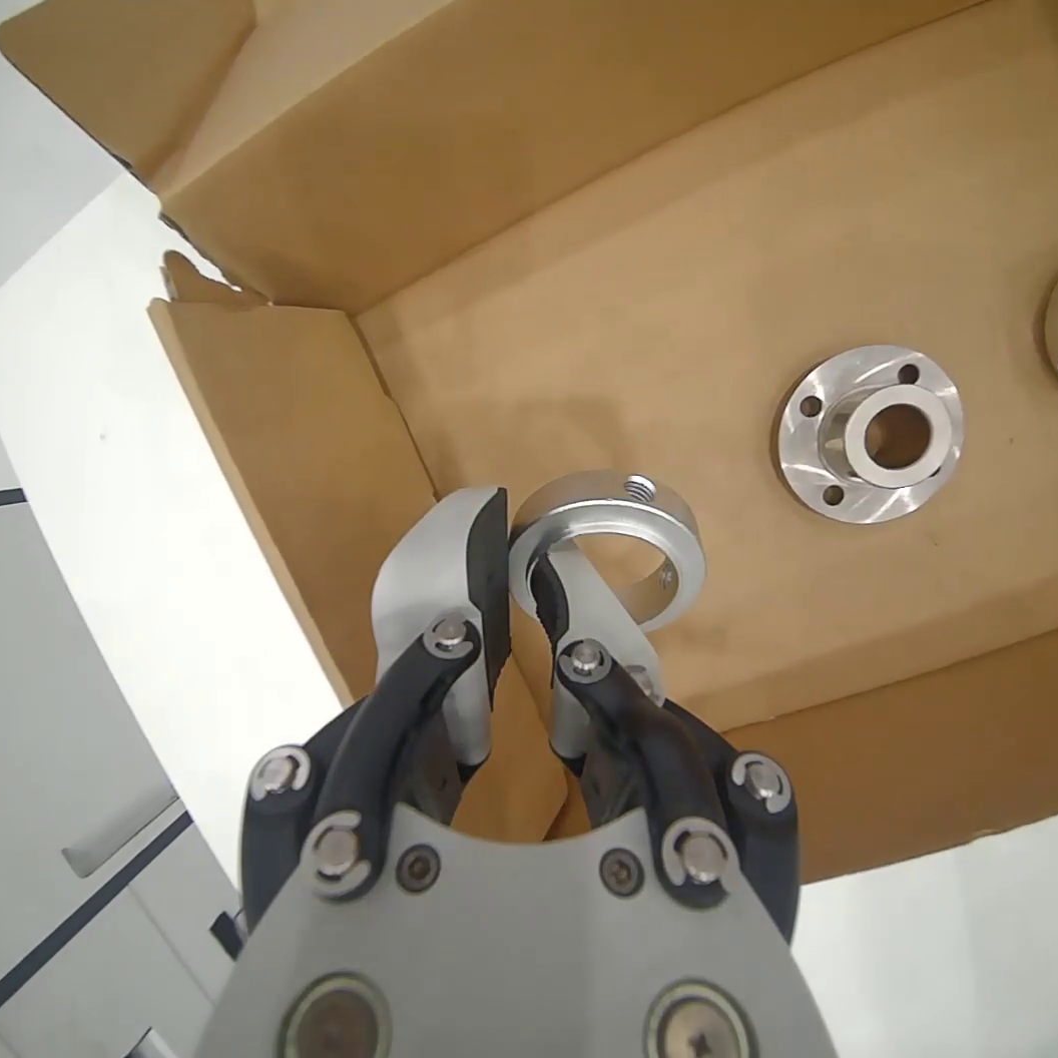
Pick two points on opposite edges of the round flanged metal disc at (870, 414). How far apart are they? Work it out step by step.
True span: about 5.5 cm
Opposite edges: (870, 346), (870, 522)
Span in pixels = 522 - 346 = 176 px
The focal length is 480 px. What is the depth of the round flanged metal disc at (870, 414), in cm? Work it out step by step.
Distance = focal length * true span / span in pixels = 480 * 5.5 / 176 = 15.0 cm
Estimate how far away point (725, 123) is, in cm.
14.2
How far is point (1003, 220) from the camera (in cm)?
13.3
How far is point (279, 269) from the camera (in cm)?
14.8
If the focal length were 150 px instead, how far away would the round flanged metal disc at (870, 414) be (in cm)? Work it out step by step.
Distance = focal length * true span / span in pixels = 150 * 5.5 / 176 = 4.7 cm
